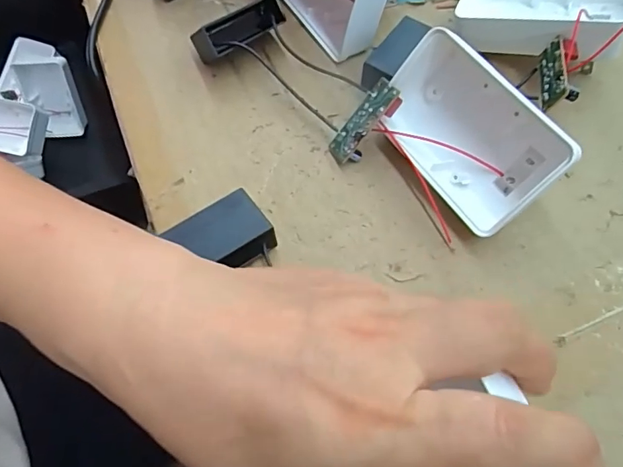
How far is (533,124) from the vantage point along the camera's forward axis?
0.220m

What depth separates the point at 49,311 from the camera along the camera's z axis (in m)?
0.141

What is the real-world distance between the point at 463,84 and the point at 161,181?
161 millimetres

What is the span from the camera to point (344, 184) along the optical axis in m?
0.243

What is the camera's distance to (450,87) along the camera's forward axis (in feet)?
0.783

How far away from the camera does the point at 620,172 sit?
0.817ft

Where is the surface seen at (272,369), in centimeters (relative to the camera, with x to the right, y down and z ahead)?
(-1.1, 3.8, 13.1)

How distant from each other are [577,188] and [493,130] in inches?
2.23

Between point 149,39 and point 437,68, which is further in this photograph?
point 149,39

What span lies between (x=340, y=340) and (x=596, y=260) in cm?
15.8

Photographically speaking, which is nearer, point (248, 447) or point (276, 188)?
point (248, 447)

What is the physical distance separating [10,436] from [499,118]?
1.068 feet

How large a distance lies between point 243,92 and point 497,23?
0.481ft

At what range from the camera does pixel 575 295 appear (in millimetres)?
218

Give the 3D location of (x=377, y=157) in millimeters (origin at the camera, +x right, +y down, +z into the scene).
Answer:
(36, -41, 251)

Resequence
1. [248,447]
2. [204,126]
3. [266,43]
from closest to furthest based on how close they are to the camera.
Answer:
[248,447] < [204,126] < [266,43]

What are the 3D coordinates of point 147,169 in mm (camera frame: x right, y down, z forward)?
(-86, -34, 245)

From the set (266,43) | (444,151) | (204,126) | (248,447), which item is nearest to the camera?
(248,447)

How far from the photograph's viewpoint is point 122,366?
0.135 metres

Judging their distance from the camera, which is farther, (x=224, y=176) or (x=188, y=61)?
(x=188, y=61)

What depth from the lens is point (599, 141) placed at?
257 millimetres

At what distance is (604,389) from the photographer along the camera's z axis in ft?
0.655

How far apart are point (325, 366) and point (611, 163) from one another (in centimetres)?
21.1
